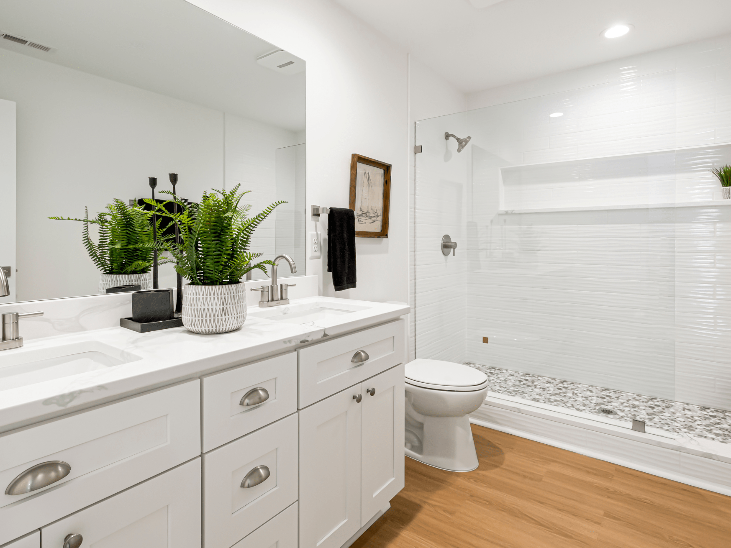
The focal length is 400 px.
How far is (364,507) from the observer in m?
1.49

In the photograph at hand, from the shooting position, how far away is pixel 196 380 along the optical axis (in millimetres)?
941

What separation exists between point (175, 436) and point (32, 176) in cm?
84

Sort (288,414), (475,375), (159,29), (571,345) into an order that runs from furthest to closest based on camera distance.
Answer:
(571,345) → (475,375) → (159,29) → (288,414)

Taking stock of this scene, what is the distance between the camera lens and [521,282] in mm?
2629

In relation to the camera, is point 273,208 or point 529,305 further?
point 529,305

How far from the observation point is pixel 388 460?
64.1 inches

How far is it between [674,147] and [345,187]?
78.5 inches

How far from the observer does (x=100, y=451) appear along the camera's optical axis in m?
0.78

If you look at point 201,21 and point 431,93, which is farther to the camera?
point 431,93

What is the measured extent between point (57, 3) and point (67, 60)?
6.5 inches

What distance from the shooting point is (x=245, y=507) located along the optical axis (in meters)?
1.05

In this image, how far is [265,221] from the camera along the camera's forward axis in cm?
175

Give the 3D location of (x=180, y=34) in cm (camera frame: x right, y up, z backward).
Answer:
(-67, 88, -147)

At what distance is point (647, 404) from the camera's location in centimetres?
241

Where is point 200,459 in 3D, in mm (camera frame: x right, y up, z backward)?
(-375, -424, -946)

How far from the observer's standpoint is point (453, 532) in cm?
163

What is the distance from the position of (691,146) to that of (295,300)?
2657 mm

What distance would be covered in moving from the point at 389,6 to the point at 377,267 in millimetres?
1447

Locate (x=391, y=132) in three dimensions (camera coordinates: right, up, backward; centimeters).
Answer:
(17, 91, -256)

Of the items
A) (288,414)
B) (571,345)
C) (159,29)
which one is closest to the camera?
(288,414)

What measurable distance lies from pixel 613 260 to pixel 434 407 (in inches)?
59.6

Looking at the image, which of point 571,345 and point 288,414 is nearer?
point 288,414
